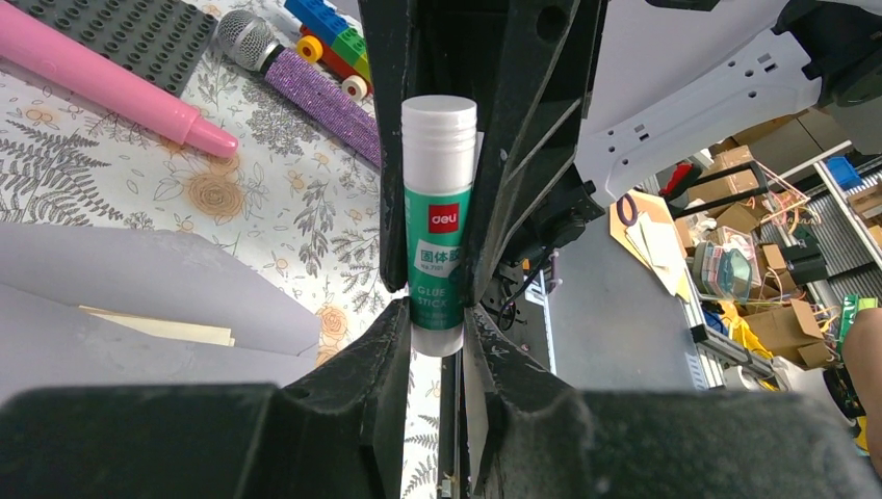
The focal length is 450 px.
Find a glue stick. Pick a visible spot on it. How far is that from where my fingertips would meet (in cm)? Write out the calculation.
Where the fingertips would meet: at (436, 310), depth ≈ 14.9 cm
Glue stick: at (439, 116), depth ≈ 10.8 cm
Ahead = object depth - fingertip depth = 10.8 - 14.9 = -4.1 cm
Right of the fingertips ≈ 0.1 cm
Down from the fingertips ≈ -5.2 cm
Total distance = √(ahead² + right² + down²) = √((-4.1)² + 0.1² + (-5.2)²) = 6.6 cm
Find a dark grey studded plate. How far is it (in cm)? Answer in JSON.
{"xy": [148, 33], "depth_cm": 38.7}
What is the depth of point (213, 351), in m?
0.307
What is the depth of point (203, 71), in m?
0.417
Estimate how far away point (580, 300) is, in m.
0.620
